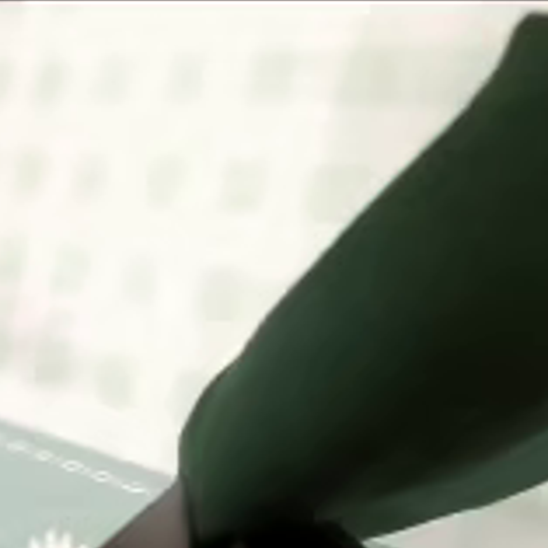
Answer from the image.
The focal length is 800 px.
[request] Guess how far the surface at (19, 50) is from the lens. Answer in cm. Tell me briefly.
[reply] Maybe 76.5 centimetres.
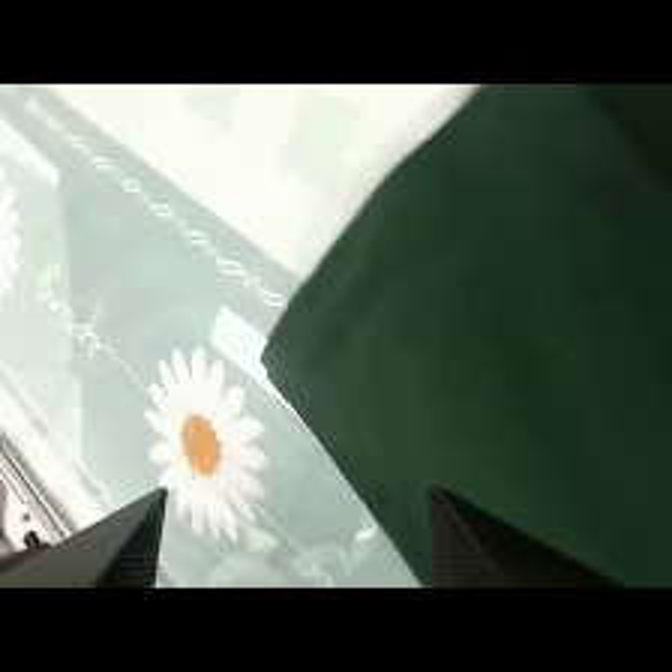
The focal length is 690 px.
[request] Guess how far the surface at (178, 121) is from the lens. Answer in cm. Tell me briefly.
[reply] Maybe 38.8 centimetres.
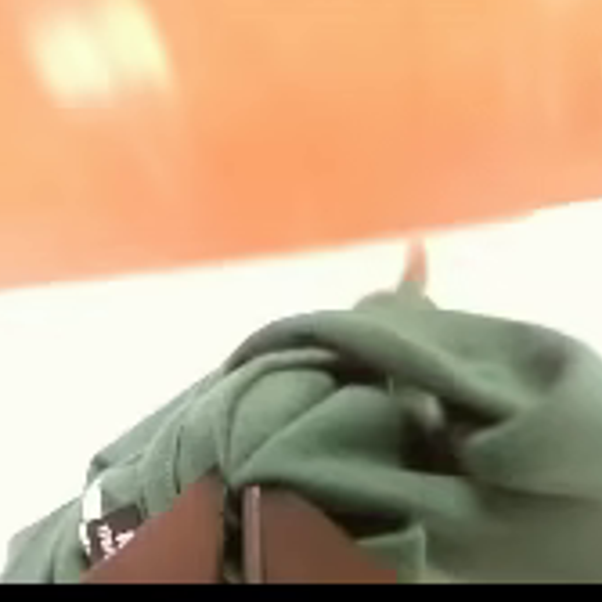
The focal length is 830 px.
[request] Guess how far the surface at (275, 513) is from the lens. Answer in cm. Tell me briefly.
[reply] Maybe 16.1 centimetres.
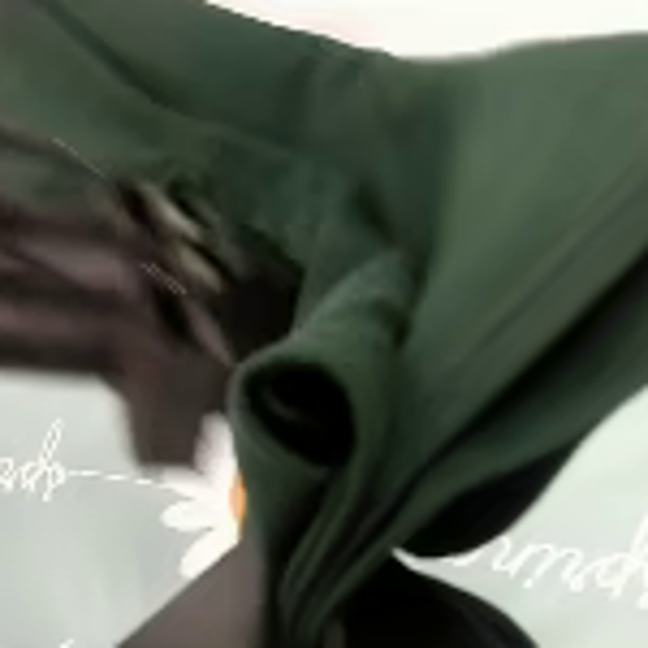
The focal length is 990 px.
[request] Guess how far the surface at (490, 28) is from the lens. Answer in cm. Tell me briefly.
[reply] Maybe 44.9 centimetres.
